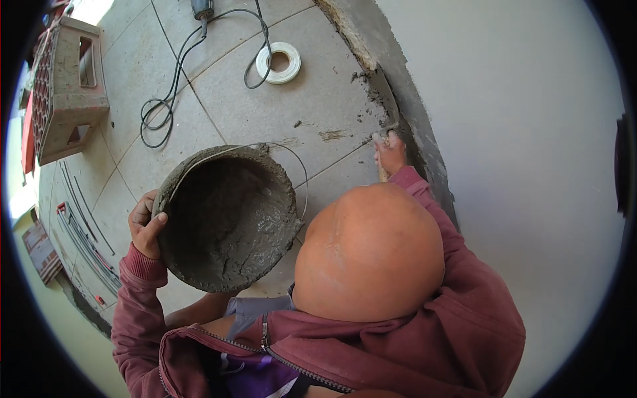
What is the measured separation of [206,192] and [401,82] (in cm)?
46.9

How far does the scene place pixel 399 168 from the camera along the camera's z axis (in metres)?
0.399

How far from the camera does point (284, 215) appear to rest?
403 millimetres

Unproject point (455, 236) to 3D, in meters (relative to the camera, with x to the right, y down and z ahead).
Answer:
(0.251, 0.127, 0.298)

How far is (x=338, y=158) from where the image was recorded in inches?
21.00

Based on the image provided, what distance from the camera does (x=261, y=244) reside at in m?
0.406

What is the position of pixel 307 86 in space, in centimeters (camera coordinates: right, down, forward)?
(-2.8, -20.0, 47.7)

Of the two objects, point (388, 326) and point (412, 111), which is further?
point (412, 111)

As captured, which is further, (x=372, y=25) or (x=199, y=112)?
(x=199, y=112)

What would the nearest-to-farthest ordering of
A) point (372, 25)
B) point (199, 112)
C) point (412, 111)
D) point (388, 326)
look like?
1. point (388, 326)
2. point (372, 25)
3. point (412, 111)
4. point (199, 112)

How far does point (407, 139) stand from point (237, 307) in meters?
0.577

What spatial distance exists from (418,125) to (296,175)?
1.073 feet

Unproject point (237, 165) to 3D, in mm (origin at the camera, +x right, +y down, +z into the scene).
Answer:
(-171, -3, 406)

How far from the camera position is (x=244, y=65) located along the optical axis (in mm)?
438

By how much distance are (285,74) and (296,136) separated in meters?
0.155

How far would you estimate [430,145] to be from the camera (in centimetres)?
40.8

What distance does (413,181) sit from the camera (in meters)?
0.380

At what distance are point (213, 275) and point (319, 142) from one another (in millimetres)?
401

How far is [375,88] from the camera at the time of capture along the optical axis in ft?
1.644

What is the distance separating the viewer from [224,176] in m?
0.401

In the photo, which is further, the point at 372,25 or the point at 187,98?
the point at 187,98

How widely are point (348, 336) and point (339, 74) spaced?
52.2cm

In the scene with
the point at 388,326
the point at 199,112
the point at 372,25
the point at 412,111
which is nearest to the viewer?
the point at 388,326
